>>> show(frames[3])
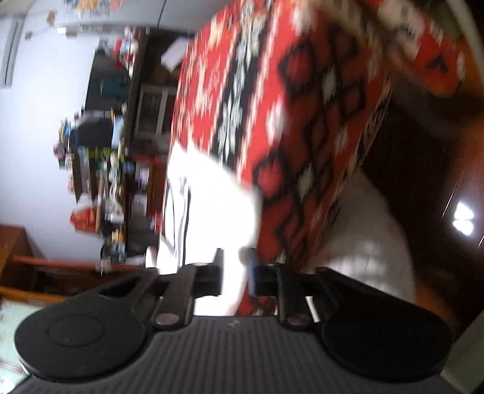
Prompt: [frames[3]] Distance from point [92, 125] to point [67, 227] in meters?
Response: 1.39

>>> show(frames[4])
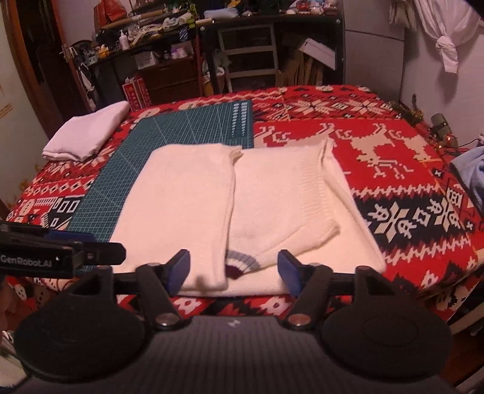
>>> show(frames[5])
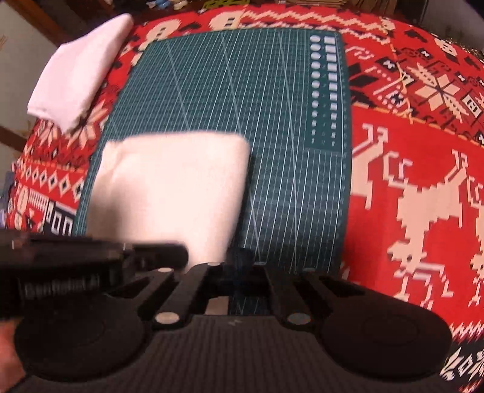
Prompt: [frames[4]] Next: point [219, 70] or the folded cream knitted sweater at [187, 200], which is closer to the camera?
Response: folded cream knitted sweater at [187, 200]

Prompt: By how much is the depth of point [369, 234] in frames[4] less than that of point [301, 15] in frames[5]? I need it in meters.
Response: 0.06

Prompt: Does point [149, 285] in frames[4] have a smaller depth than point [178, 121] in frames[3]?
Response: yes

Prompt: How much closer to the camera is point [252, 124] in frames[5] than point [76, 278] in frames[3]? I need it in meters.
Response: 2.00

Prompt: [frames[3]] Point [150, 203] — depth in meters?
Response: 1.98

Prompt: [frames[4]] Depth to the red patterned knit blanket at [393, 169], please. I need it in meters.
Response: 0.27

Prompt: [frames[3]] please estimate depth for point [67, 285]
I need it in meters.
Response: 2.23

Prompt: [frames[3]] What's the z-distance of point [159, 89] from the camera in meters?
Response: 1.70

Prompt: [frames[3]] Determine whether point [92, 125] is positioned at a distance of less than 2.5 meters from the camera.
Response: yes

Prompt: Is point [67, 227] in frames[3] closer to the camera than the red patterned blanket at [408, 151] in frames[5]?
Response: no

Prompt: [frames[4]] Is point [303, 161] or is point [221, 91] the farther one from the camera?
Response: point [221, 91]

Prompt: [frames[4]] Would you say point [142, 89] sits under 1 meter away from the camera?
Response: no

